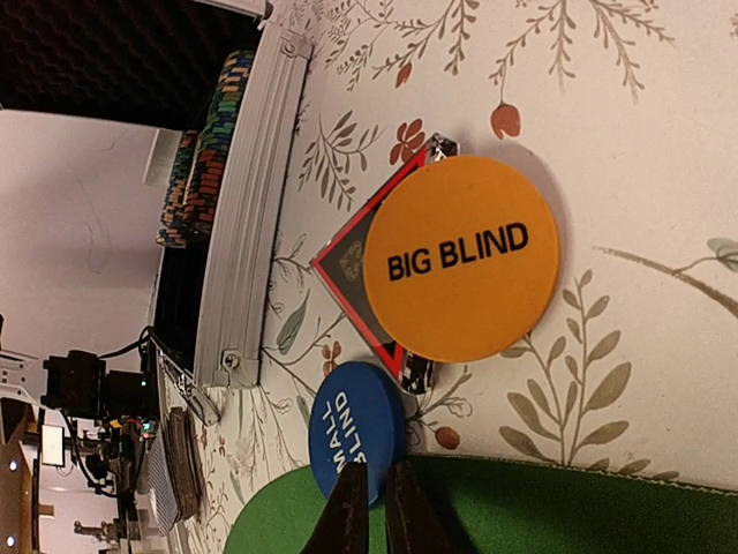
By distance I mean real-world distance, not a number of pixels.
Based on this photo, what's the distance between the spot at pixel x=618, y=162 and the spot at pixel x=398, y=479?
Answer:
83 mm.
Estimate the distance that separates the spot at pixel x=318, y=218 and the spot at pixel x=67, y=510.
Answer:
4233 mm.
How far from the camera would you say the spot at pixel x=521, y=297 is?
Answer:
76 mm.
